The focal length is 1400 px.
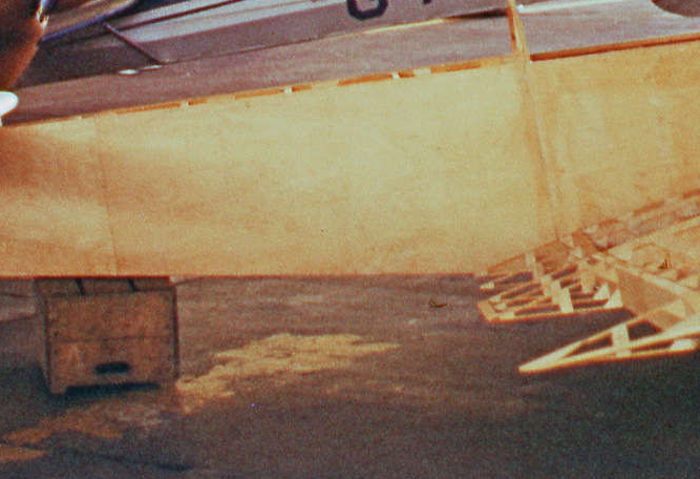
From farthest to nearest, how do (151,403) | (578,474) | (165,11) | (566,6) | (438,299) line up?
(566,6) > (165,11) > (438,299) > (151,403) > (578,474)

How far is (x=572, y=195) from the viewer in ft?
14.2

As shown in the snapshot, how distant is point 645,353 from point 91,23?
248 inches

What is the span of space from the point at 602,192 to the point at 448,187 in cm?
48

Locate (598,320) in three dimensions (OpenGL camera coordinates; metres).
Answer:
(1.01, -0.33, -5.64)

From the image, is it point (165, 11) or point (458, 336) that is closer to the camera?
point (458, 336)

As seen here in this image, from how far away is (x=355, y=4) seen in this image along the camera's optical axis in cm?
867

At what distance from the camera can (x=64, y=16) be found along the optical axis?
925 centimetres

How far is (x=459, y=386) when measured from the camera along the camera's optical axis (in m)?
4.86

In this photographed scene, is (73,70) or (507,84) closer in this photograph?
(507,84)

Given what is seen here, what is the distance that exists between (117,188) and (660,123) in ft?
5.71

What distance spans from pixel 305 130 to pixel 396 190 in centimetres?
34

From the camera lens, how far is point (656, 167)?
4.32m

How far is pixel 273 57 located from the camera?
14.9 metres

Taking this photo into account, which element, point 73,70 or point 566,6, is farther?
point 566,6

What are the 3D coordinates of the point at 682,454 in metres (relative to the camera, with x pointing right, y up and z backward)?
(0.99, -0.64, -4.15)

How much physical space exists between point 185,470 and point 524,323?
1890 millimetres

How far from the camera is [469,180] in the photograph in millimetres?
4353

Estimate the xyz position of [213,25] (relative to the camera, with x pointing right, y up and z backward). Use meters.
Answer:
(-0.85, 1.34, -8.74)

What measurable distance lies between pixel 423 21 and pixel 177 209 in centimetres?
459

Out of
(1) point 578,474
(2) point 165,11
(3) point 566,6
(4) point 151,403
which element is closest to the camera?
(1) point 578,474

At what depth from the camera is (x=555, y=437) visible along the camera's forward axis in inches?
170

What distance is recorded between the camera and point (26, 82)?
9.10 meters
